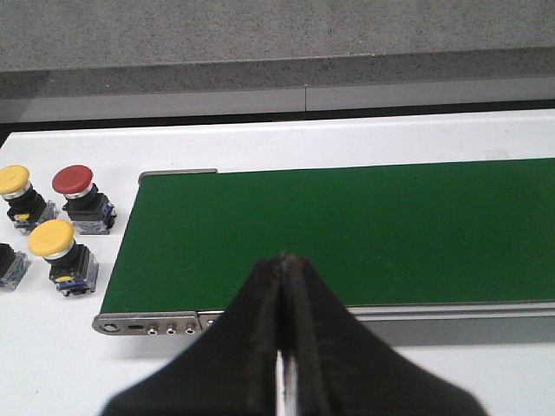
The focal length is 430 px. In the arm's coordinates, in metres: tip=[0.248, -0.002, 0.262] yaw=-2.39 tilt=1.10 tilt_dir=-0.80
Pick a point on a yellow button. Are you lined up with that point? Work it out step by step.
Yellow button: at (50, 237)
Where the gripper would land if lowered vertically: below the image
Error right in the image: about -0.195 m
Error up in the image: about 0.163 m
Image right, in the arm's axes = (cos(yaw), sin(yaw)) = (cos(-2.39), sin(-2.39)) = (-0.731, -0.683)
Image up, in the arm's axes = (-sin(yaw), cos(yaw)) = (0.683, -0.731)
Move = error right * image right + error up * image up = -0.195 * (-0.731, -0.683) + 0.163 * (0.683, -0.731) = (0.254, 0.014) m
Target = tip + move = (0.248, -0.002) + (0.254, 0.014) = (0.502, 0.012) m
Distance to move = sqrt(0.254^2 + 0.014^2) = 0.254 m
Lined up (within 0.02 m)? 0.254 >= 0.02, so no
